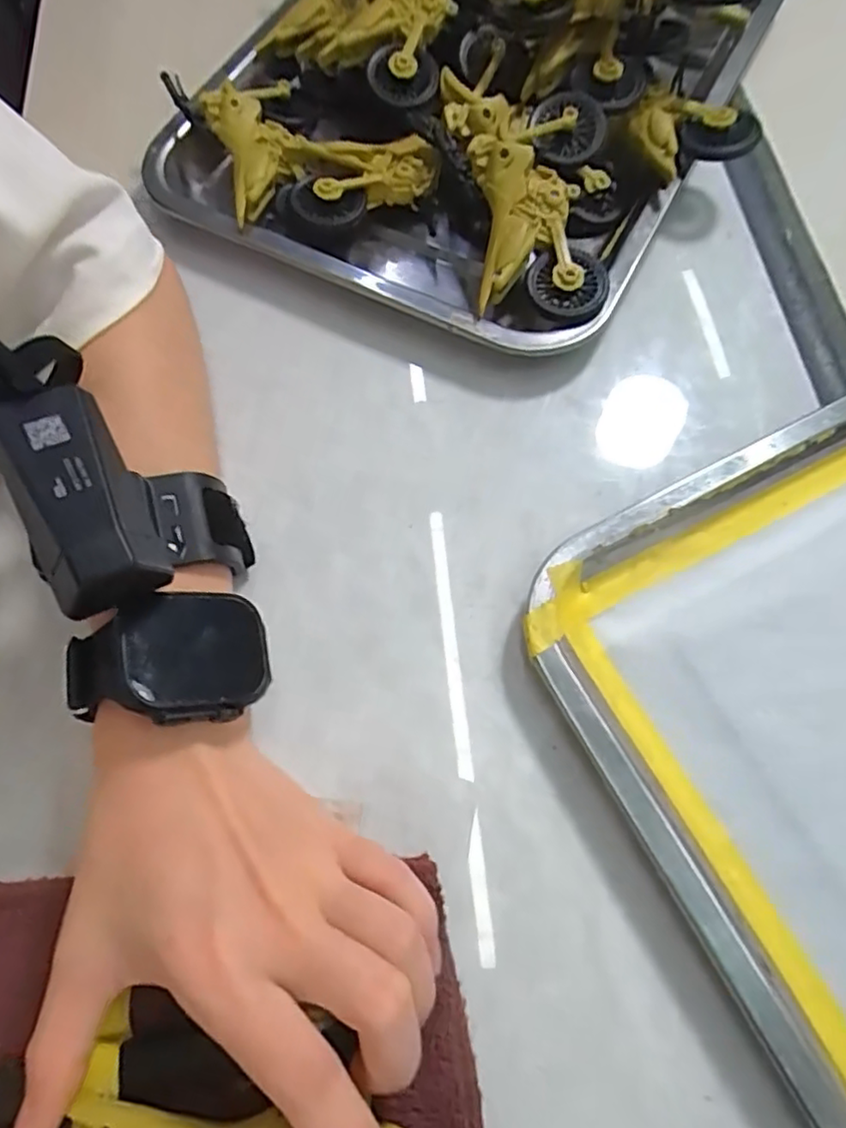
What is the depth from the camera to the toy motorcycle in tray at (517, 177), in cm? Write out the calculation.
Opposite edges: (444, 68), (487, 308)
Physical span across the line of sight ≈ 11.9 cm
Span in the image = √((487 - 444)² + (308 - 68)²) = 244 px
Focal length ≈ 640 px
Depth = focal length · physical span / span in the image = 640 · 11.9 / 244 = 31.2 cm
